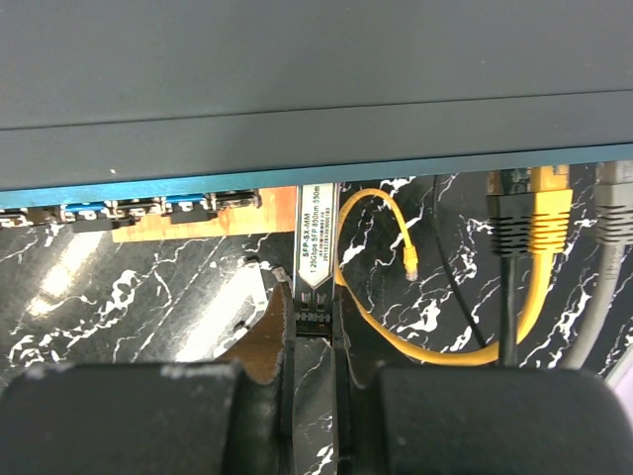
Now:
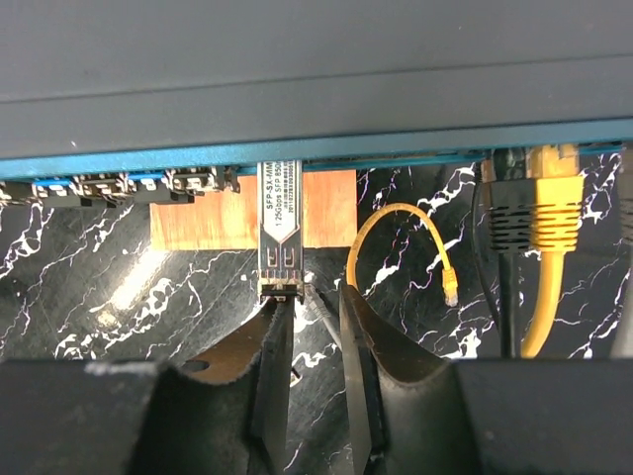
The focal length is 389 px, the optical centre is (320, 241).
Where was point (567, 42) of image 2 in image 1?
[569, 78]
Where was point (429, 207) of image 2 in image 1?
[391, 188]
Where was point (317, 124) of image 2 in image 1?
[358, 150]
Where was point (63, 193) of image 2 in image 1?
[93, 217]
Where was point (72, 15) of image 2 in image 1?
[104, 37]
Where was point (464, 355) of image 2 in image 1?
[425, 324]
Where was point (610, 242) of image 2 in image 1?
hidden
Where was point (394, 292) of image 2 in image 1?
[361, 270]
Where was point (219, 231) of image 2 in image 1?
hidden
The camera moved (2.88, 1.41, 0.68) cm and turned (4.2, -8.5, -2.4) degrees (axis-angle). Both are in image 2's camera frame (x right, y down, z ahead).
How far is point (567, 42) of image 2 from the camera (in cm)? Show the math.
Same point in image 1: (569, 78)
Lens distortion: small
With the camera's turn undone = (569, 78) rotated by (-4.2, 8.5, 2.4) degrees = (658, 106)
Parallax in x = 658 − 567 = 91 px
Pixels from centre = 658 − 320 = 338 px
Depth = (focal length × move right − pixels from centre × move ahead) / parallax = (389 × 2.88 − 338 × 0.68) / 91 = (1120.32 − 229.84) / 91 = 890.48 / 91 = 9.8 cm
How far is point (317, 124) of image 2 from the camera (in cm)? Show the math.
Same point in image 1: (358, 150)
Lens distortion: small
With the camera's turn undone = (358, 150) rotated by (-4.2, 8.5, 2.4) degrees = (420, 181)
Parallax in x = 420 − 317 = 103 px
Pixels from centre = 420 − 320 = 100 px
Depth = (focal length × move right − pixels from centre × move ahead) / parallax = (389 × 2.88 − 100 × 0.68) / 103 = (1120.32 − 68) / 103 = 1052.32 / 103 = 10.2 cm
